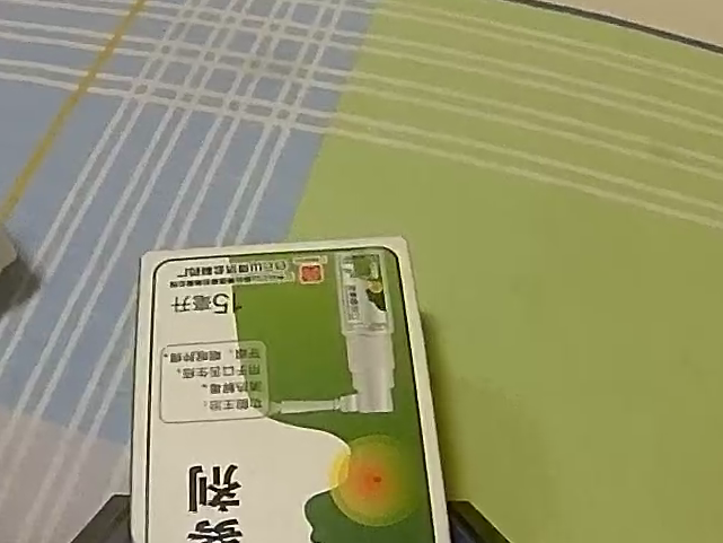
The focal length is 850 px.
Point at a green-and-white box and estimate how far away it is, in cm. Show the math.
Pixel: (293, 496)
Opposite edges: (131, 517), (446, 504)
Span in the image = √((446 − 131)² + (517 − 504)²) = 315 px
Actual span ≈ 4.9 cm
Distance = focal length × actual span ÷ span in the image = 850 × 4.9 ÷ 315 = 13.2 cm
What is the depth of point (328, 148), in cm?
22.7
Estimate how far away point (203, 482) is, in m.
0.130
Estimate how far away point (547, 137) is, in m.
0.226
